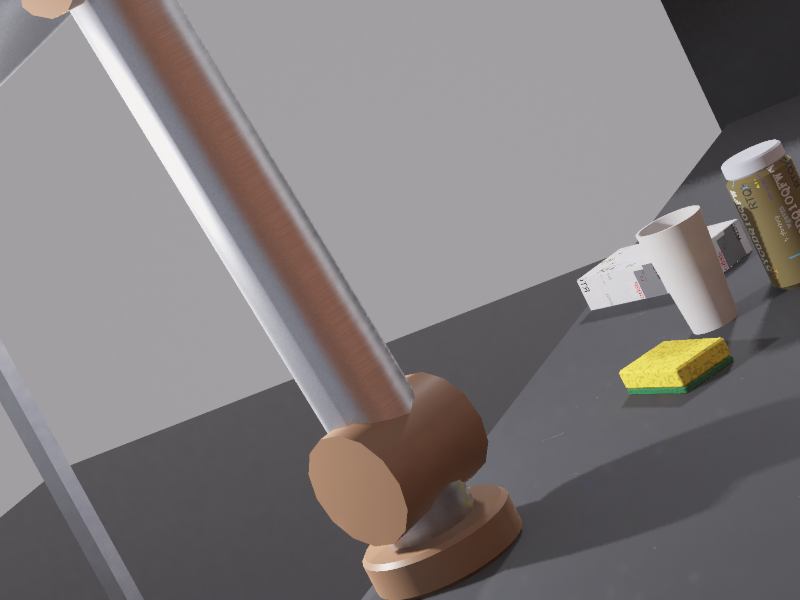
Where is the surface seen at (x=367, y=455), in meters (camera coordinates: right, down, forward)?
(-0.025, 0.120, 1.459)

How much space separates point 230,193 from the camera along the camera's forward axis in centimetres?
146.3

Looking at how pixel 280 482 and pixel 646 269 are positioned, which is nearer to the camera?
pixel 646 269

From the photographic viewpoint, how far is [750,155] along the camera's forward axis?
1.797 metres

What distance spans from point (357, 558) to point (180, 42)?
3.448 metres

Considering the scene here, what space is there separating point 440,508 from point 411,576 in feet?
0.192

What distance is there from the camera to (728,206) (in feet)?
7.540

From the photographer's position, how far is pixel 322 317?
4.838 ft

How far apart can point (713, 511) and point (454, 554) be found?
21.8 centimetres

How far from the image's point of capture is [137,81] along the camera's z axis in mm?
1458

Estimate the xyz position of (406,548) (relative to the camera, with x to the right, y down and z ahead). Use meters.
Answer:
(0.005, 0.198, 1.504)

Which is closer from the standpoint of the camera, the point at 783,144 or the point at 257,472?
the point at 783,144

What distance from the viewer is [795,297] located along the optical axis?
178.4cm

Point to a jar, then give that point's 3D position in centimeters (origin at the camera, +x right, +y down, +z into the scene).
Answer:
(769, 207), at (35.0, -8.8, 178.6)

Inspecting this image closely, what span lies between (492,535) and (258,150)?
0.354 m

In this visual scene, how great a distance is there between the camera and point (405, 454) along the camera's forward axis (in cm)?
146.5

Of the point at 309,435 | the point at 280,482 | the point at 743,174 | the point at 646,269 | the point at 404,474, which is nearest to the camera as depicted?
the point at 404,474

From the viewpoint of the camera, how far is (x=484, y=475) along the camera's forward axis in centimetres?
172.1
